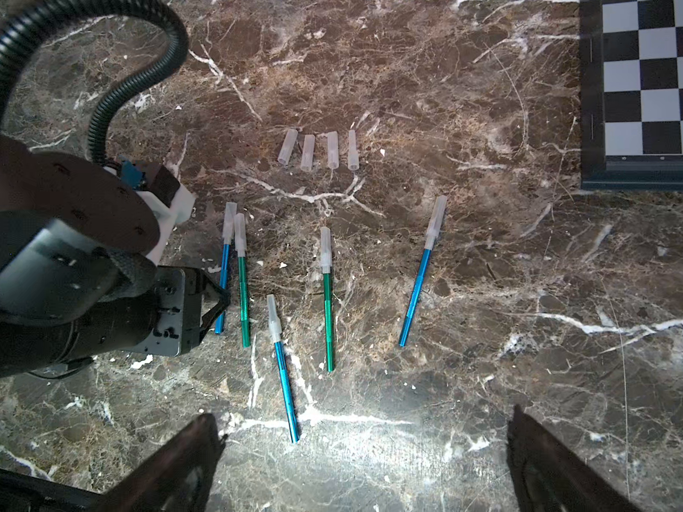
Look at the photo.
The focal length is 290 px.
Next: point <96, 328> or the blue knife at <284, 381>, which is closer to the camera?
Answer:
point <96, 328>
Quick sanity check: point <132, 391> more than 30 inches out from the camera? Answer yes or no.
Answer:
no
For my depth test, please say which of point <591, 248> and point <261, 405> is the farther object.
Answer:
point <261, 405>
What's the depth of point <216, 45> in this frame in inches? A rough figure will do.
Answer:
about 16 inches
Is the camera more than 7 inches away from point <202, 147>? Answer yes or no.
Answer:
yes
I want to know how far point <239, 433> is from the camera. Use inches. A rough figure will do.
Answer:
about 12 inches
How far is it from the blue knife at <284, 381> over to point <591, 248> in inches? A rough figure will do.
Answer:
about 13 inches
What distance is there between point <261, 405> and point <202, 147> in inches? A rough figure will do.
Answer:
about 12 inches
